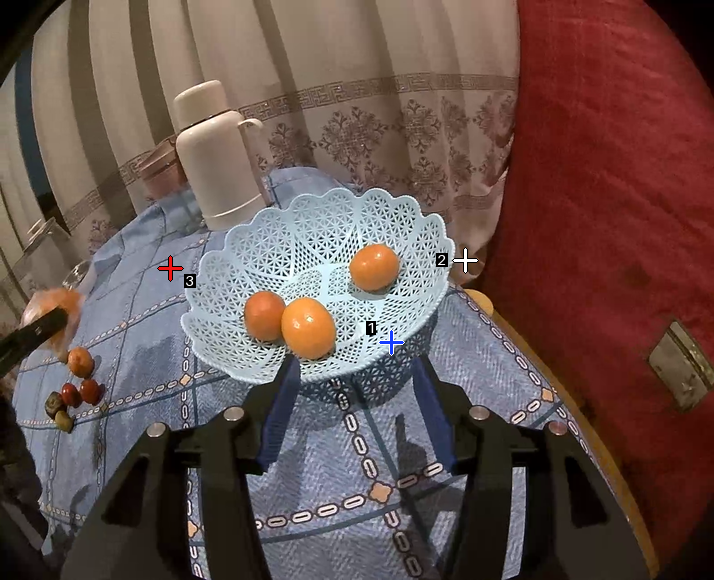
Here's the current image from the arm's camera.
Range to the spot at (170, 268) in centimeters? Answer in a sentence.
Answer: The spot at (170, 268) lies at roughly 34 cm from the camera.
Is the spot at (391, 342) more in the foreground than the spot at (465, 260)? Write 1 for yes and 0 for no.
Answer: 1
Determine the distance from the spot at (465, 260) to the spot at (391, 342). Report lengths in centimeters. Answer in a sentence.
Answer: The 3D distance between the spot at (465, 260) and the spot at (391, 342) comes to 93 cm.
